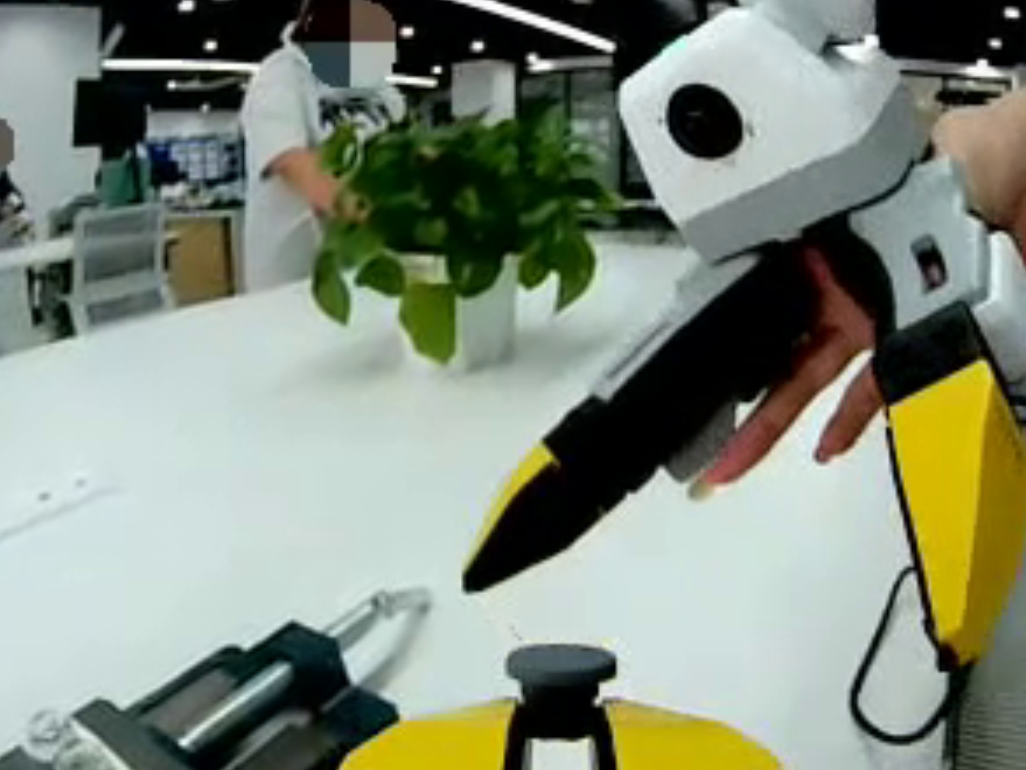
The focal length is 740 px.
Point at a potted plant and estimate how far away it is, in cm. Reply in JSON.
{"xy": [467, 211], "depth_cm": 72.9}
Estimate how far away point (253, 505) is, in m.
0.491
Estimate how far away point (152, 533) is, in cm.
44.0
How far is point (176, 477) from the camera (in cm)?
53.1
